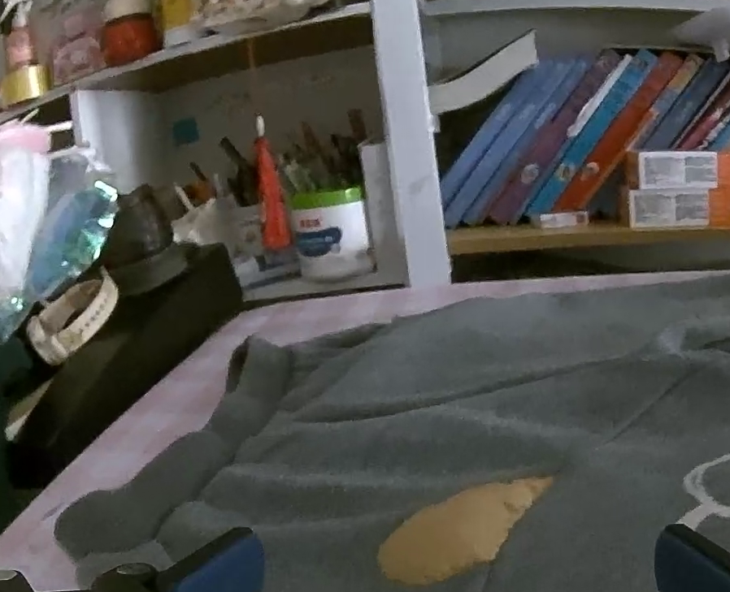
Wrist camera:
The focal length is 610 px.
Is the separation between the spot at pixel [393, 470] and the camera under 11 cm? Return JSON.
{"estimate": false}
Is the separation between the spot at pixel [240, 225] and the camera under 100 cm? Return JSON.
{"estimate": true}
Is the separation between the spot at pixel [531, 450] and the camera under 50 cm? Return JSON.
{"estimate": true}
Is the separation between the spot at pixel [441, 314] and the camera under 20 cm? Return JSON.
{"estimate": false}
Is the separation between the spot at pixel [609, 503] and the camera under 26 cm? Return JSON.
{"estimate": true}
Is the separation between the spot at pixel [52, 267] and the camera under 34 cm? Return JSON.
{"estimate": false}
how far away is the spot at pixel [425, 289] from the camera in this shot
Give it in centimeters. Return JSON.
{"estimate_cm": 56.9}
